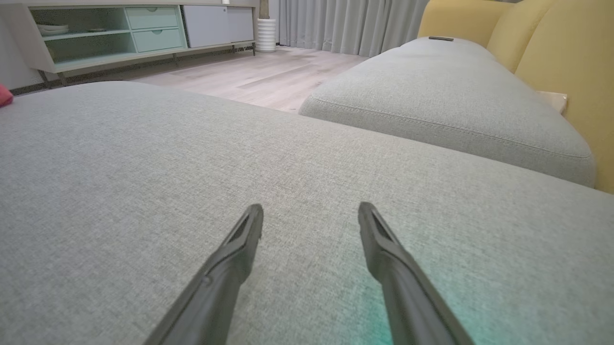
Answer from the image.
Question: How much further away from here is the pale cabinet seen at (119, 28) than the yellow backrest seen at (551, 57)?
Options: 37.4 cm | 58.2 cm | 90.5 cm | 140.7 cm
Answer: 90.5 cm

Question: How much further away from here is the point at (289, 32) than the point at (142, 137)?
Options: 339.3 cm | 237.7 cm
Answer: 339.3 cm

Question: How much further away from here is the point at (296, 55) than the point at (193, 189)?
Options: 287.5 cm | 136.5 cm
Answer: 287.5 cm

